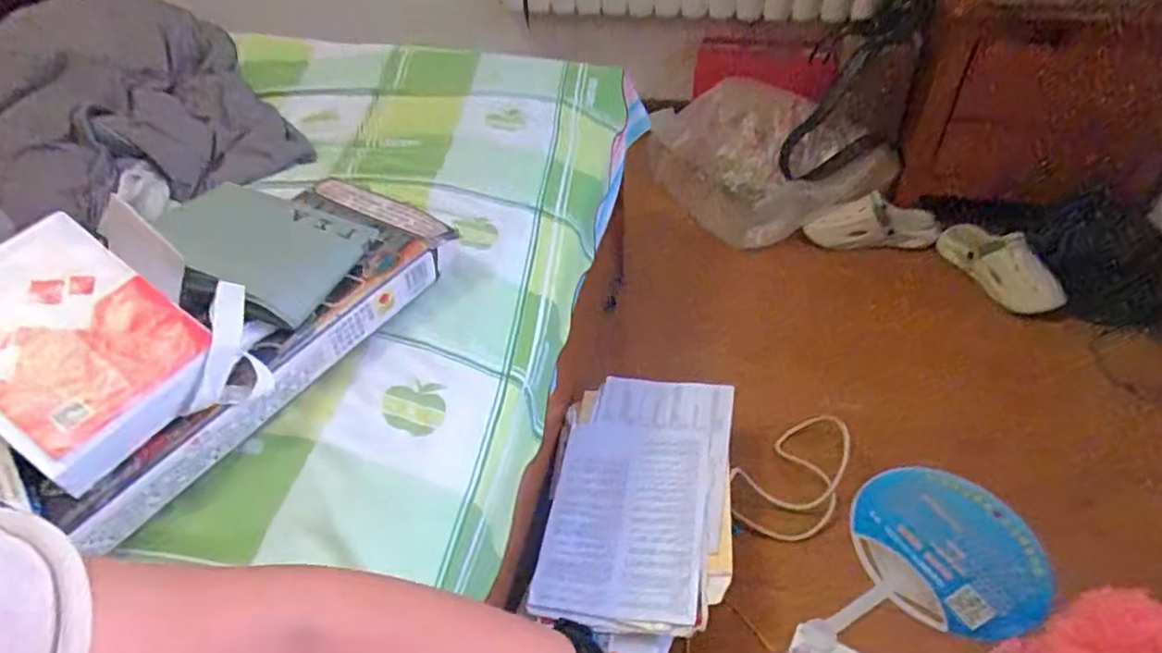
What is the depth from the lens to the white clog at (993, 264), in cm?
140.3
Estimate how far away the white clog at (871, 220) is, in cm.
154.5
